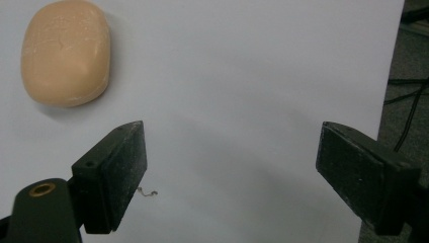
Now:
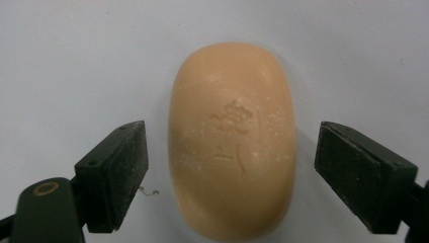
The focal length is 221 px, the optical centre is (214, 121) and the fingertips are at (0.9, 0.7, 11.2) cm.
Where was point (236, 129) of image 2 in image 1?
[60, 28]
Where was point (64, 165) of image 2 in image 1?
out of view
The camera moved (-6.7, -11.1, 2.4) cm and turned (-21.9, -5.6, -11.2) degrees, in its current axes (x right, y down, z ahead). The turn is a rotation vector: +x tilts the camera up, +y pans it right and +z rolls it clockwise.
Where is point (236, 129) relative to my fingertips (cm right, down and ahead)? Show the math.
Same point in image 1: (60, 28)
Lens distortion: small
Without the rotation = (60, 28) rotated by (21.9, 5.6, 11.2) degrees = (83, -123)
Disparity in y = -123 - 129 = -252 px
Pixels from centre = -123 - 121 = -244 px
Depth = (focal length × move down - pixels from centre × move ahead) / disparity = (221 × (-11.1) - (-244) × 2.4) / (-252) = (-2453.1 - (-585.6)) / (-252) = -1867.5 / (-252) = 7.4 cm
Right of the camera = (x - centre x) × depth / focal length = (236 - 214) × 7.4 / 221 = 0.7 cm
Down from the camera = (y - centre y) × depth / focal length = (129 - 121) × 7.4 / 221 = 0.3 cm
From the fingertips = (right, down, depth) - fingertips = (0.7, 0.3, 7.4) - (0.9, 0.7, 11.2) = (-0.2, -0.4, -3.8) cm
Would the fingertips close on that exact spot? maybe
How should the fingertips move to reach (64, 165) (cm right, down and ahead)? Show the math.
Same point in image 1: out of view, so can't triangulate
Estimated depth ≈ 12.3 cm
Right of the camera = (x - centre x) × depth / focal length = (64 - 214) × 12.3 / 221 = -8.3 cm
Down from the camera = (y - centre y) × depth / focal length = (165 - 121) × 12.3 / 221 = 2.4 cm
From the fingertips = (right, down, depth) - fingertips = (-8.3, 2.4, 12.3) - (0.9, 0.7, 11.2) = (-9.2, 1.7, 1.1) cm
Would the fingertips close on that exact spot? no
